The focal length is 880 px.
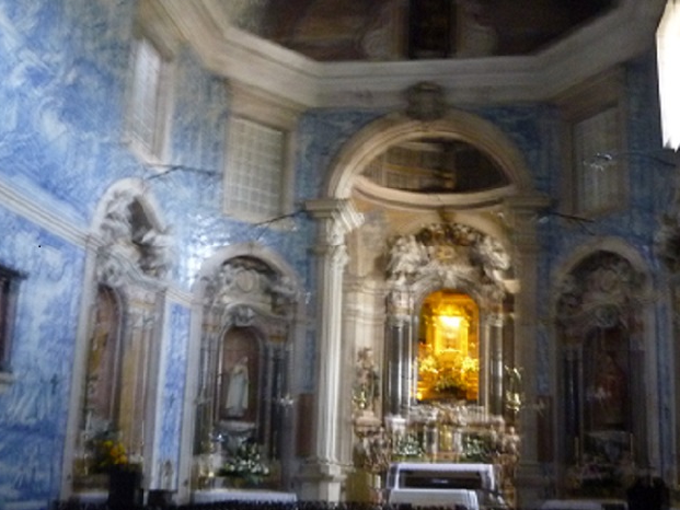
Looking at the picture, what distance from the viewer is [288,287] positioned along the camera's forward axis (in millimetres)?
17191

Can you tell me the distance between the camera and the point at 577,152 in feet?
55.8

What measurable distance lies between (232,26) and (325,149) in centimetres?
297

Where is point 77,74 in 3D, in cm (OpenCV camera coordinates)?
(-344, -235, 1192)

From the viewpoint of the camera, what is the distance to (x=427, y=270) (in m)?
20.3

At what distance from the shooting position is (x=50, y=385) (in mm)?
10996

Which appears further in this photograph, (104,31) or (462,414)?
(462,414)

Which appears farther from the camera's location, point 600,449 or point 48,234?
point 600,449

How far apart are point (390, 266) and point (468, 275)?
5.93ft

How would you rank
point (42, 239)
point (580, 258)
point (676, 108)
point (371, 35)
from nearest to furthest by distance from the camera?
point (42, 239) < point (676, 108) < point (580, 258) < point (371, 35)

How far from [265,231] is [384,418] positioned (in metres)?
5.04

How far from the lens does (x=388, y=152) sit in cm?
2108

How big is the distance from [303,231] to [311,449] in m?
4.25

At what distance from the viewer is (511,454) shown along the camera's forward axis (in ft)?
57.3

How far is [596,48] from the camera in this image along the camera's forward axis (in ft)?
53.4

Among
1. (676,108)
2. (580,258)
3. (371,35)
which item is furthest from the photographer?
(371,35)

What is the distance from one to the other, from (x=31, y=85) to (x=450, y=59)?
9.64 meters

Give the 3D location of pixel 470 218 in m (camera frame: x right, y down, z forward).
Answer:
(3.03, -0.85, 20.43)

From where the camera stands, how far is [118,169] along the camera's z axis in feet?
43.2

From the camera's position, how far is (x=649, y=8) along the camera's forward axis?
1462 cm

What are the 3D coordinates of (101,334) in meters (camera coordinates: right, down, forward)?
(-3.48, 1.17, 13.05)

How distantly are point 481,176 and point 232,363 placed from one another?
7998mm

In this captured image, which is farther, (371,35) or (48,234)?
(371,35)
